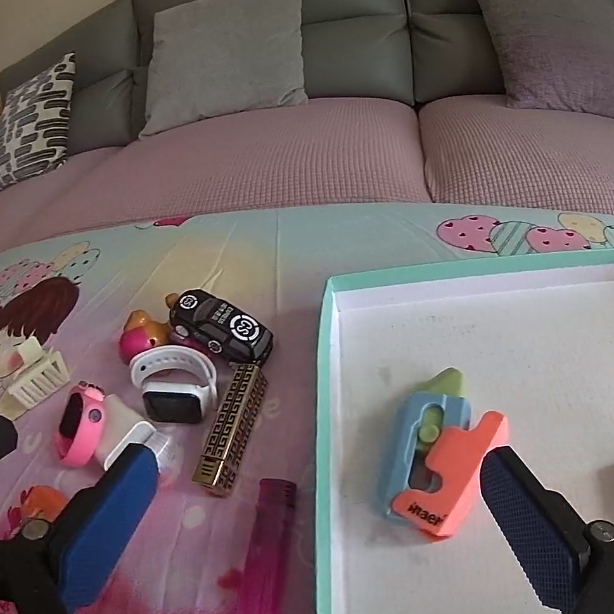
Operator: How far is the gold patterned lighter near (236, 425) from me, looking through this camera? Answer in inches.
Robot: 8.3 inches
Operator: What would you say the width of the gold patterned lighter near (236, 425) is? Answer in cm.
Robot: 2.3 centimeters
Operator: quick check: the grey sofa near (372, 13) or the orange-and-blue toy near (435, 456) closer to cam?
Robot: The orange-and-blue toy
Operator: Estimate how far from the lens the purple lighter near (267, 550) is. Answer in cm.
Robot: 16.9 centimeters
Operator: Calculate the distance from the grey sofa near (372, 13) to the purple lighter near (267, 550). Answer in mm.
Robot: 1069 millimeters
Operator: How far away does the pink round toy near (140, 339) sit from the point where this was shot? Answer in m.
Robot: 0.250 meters
